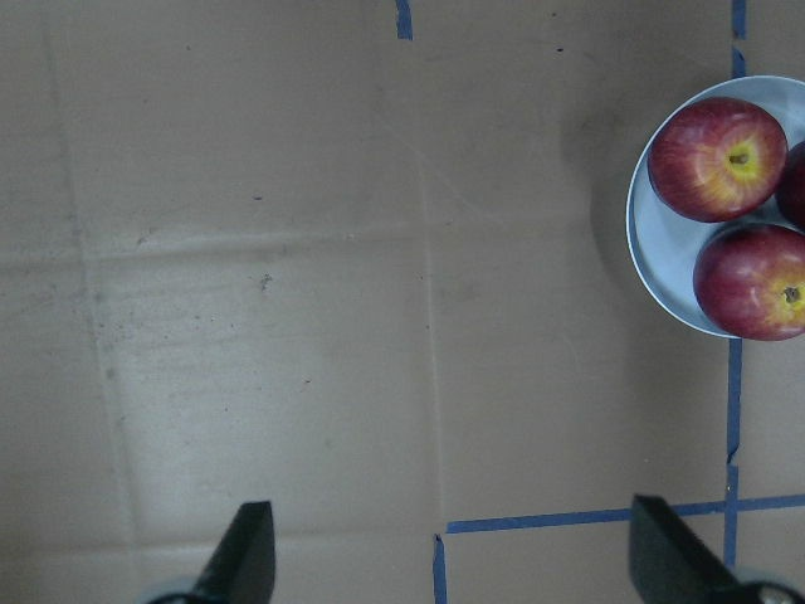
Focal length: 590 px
left-right and up-down from the gripper axis to the apple seen at x=717, y=156 (m):
right by 0.178 / up by 0.124
the apple seen at x=717, y=156 axial distance ahead of gripper (m):
0.211
